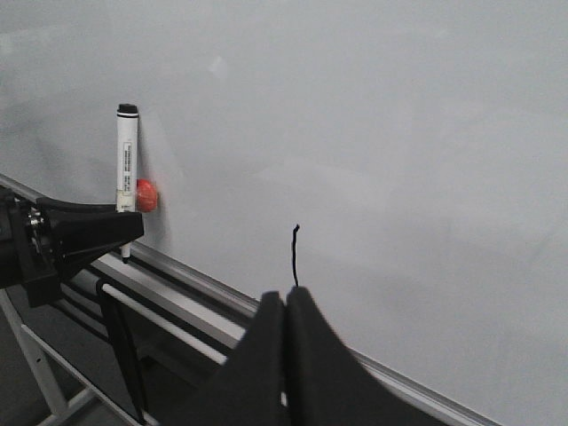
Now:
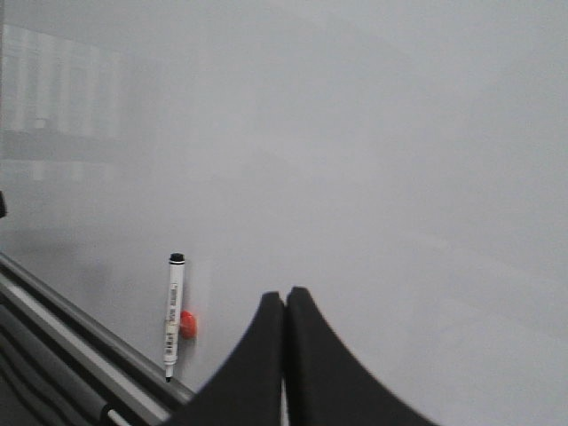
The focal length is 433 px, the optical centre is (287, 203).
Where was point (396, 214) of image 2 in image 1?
out of view
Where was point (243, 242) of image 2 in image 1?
[175, 80]
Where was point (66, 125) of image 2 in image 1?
out of view
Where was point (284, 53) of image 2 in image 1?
out of view
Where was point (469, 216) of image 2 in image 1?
out of view
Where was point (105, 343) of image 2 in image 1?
hidden
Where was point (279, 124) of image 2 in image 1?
out of view
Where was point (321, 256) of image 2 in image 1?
[273, 76]
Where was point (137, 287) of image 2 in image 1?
[82, 159]
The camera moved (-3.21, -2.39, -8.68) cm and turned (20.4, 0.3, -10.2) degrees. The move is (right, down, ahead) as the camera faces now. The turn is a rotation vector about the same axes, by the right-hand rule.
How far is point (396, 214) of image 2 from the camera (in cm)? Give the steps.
Same point in image 1: out of view, so can't triangulate
Estimated depth ≈ 30.0 cm
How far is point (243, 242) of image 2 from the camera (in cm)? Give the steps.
Same point in image 1: (175, 80)
Lens distortion: small
Corrected for the turn = (175, 80) rotated by (-20.4, -0.3, 10.2) degrees = (187, 219)
Parallax in x = 187 - 243 = -56 px
Pixels from centre = 187 - 287 = -100 px
Depth = (focal length * move right - pixels from centre * move ahead) / parallax = (433 * (-3.21) - (-100) * (-8.68)) / (-56) = (-1389.93 - 868) / (-56) = -2257.93 / (-56) = 40.3 cm
